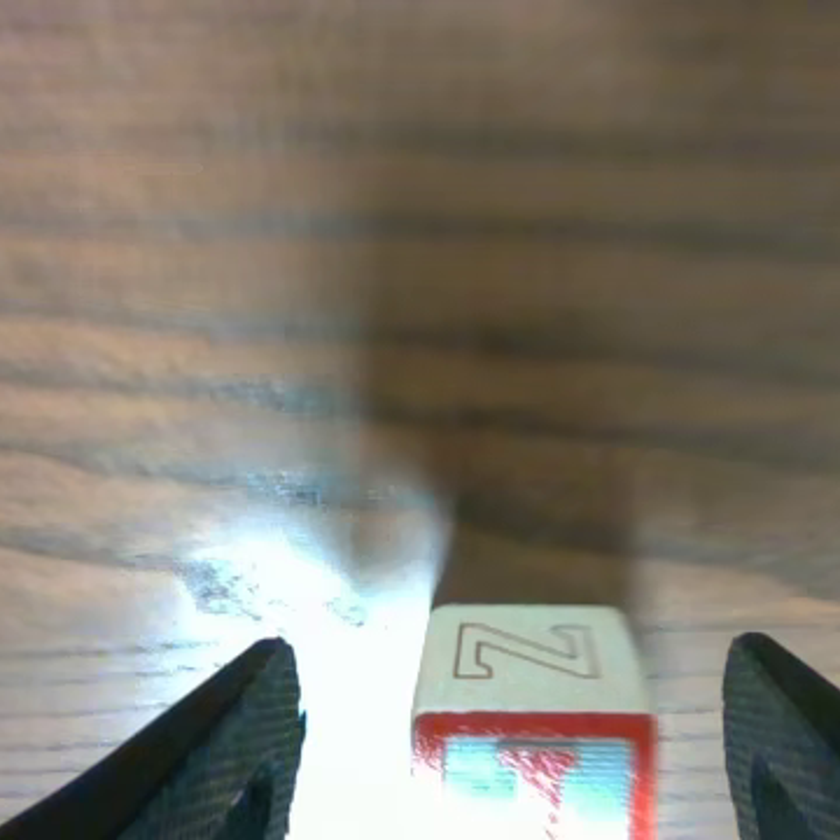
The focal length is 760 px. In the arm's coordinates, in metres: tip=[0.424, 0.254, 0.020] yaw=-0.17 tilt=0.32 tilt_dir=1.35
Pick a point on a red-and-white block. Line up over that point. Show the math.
Red-and-white block: pixel (537, 731)
Where the gripper would land: (500, 694)
Offset right in the picture ≈ 0.004 m
Offset up in the picture ≈ -0.002 m
Picture right, in the arm's axes = (cos(yaw), sin(yaw)) = (cos(-0.17), sin(-0.17)) = (0.986, -0.169)
Picture up, in the arm's axes = (-sin(yaw), cos(yaw)) = (0.169, 0.986)
Move = offset right * picture right + offset up * picture up = 0.004 * (0.986, -0.169) + (-0.002) * (0.169, 0.986) = (0.004, -0.003) m
Goal = tip + move = (0.424, 0.254) + (0.004, -0.003) = (0.428, 0.251) m
Distance to move = sqrt(0.004^2 + (-0.003)^2) = 0.005 m
Lined up to begin with (within 0.02 m)? 0.005 < 0.02, so yes
